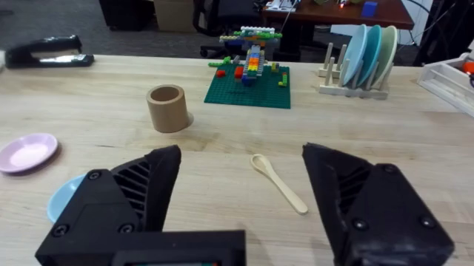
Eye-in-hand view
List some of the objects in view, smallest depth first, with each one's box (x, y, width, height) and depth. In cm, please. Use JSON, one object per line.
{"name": "light blue plate", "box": [47, 174, 38, 49], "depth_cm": 32.9}
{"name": "wooden spoon", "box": [250, 154, 58, 61], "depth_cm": 38.8}
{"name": "pink plate", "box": [0, 133, 58, 40], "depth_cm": 39.8}
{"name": "brown tape roll", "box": [147, 85, 44, 48], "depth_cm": 40.5}
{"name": "light blue plate", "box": [357, 25, 24, 61], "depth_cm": 46.3}
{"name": "light green plate", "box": [373, 26, 25, 58], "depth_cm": 46.8}
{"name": "light blue plate", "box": [343, 24, 24, 61], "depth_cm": 49.0}
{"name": "green lego baseplate", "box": [204, 64, 87, 45], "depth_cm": 53.3}
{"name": "colorful lego model", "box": [278, 72, 10, 15], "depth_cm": 54.6}
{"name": "black stapler", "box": [4, 35, 90, 34], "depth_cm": 59.8}
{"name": "black office chair", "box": [193, 0, 68, 58], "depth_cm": 195.0}

